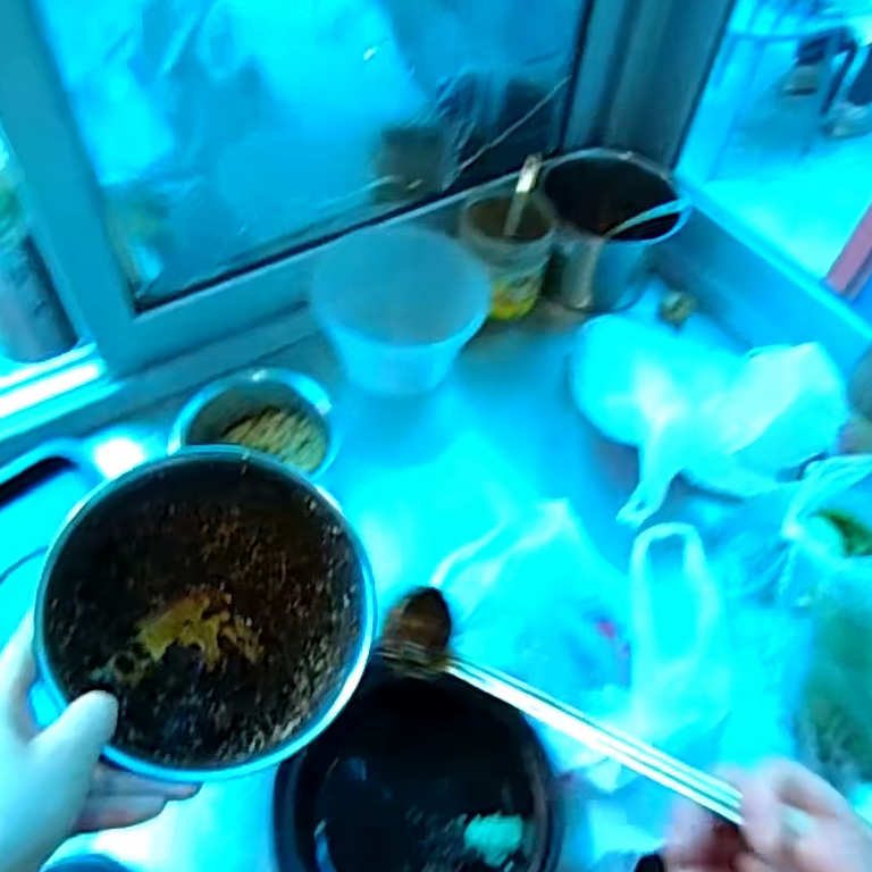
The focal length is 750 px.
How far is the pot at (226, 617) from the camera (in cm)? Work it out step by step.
Edge pixels: (33, 610), (377, 610)
Real size ≈ 18.7 cm
Apparent size = 377 − 33 = 344 px
Distance = focal length × real size ÷ apparent size = 750 × 18.7 ÷ 344 = 40.8 cm
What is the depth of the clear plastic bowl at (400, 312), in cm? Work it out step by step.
Edge pixels: (310, 304), (491, 304)
Real size ≈ 18.4 cm
Apparent size = 491 − 310 = 181 px
Distance = focal length × real size ÷ apparent size = 750 × 18.4 ÷ 181 = 76.2 cm
